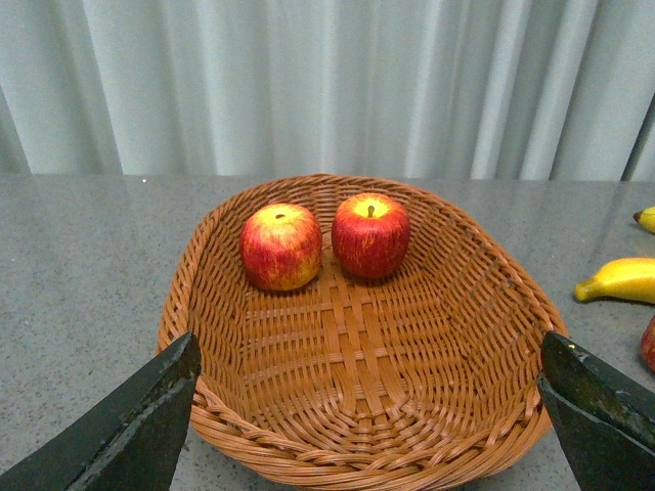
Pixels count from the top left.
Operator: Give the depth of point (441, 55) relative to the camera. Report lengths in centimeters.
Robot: That's 56.1 centimetres.
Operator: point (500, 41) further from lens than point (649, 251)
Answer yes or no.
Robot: yes
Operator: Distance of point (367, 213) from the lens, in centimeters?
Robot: 33.6 centimetres or so.
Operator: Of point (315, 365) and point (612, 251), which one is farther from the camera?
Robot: Point (612, 251), it's more distant.
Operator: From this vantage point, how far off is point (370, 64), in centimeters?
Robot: 59.5 centimetres from the camera.
